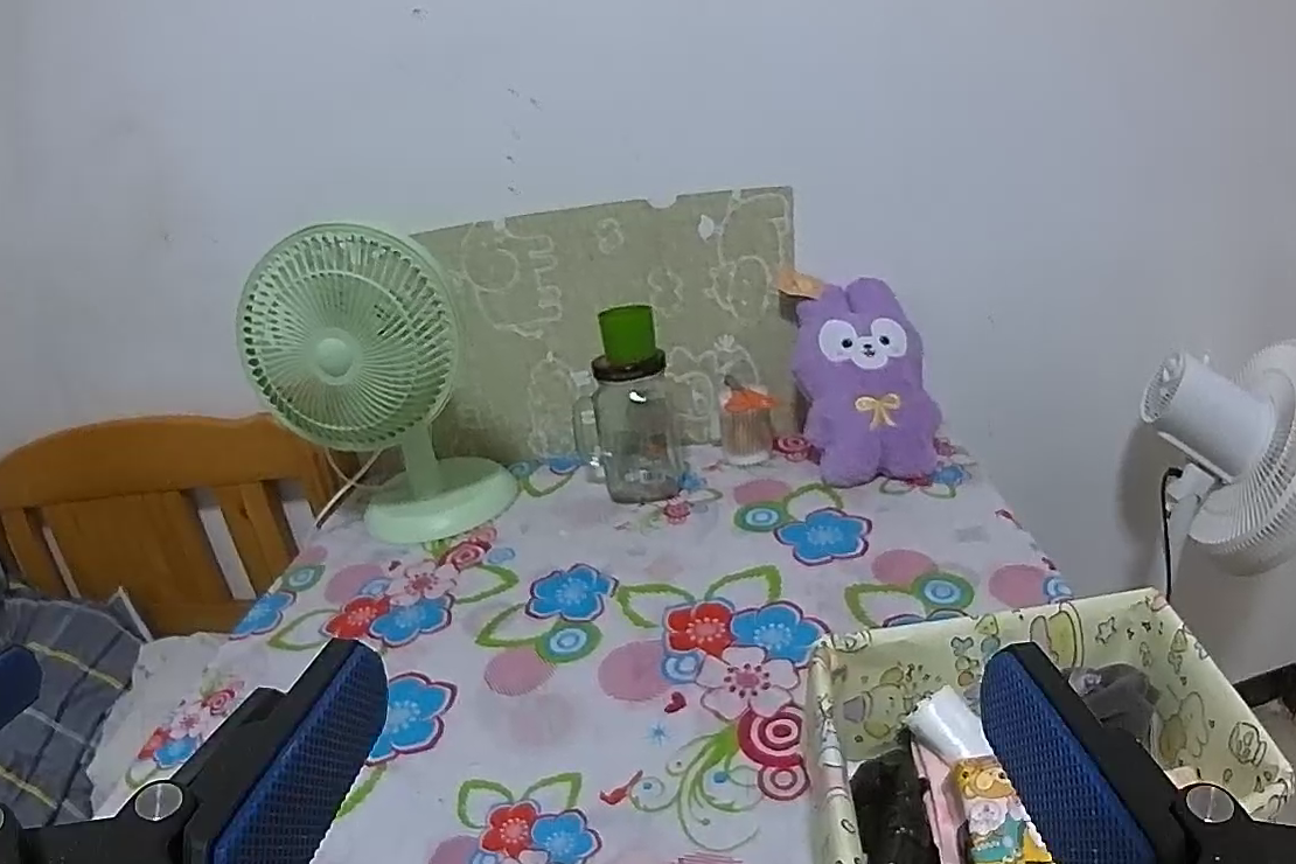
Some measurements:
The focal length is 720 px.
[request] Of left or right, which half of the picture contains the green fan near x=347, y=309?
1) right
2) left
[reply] 2) left
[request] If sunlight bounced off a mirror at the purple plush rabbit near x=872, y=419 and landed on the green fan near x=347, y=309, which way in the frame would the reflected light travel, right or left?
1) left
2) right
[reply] 1) left
